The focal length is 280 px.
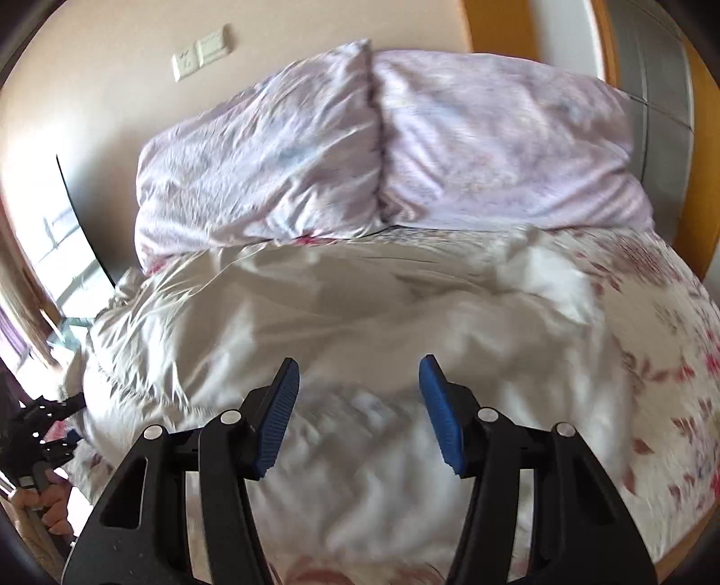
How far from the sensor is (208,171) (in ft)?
1.550

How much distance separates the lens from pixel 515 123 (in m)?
0.324

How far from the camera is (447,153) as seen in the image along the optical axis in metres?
0.379

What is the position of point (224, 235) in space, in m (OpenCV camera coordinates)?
(-0.255, -0.109, 0.477)

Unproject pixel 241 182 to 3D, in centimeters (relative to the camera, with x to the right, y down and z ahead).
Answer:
(-21.8, -20.6, 45.4)

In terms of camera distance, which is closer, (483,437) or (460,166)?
(483,437)

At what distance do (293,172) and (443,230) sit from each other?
0.263 meters

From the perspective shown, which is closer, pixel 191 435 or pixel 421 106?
pixel 191 435

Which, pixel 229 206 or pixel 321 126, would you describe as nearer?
pixel 321 126

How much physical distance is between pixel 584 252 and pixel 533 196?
0.123 meters

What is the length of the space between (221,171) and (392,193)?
337 mm

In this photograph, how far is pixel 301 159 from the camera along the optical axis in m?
0.422

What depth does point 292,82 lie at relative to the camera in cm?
39.0

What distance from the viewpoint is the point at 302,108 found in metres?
0.392

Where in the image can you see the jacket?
(341, 306)

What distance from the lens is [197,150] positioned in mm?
444

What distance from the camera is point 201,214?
0.478 metres

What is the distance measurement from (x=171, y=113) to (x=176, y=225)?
0.352m
